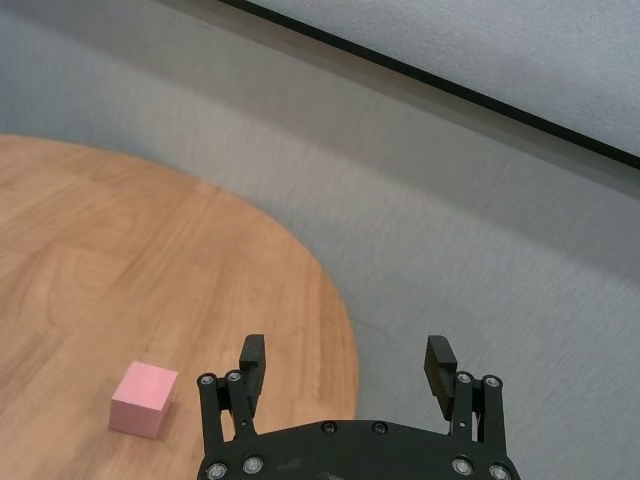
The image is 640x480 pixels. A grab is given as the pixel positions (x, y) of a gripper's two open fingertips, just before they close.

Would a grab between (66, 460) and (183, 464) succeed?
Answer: No

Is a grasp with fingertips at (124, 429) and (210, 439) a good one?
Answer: No

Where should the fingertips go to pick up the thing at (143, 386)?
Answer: [[103, 398], [184, 417]]

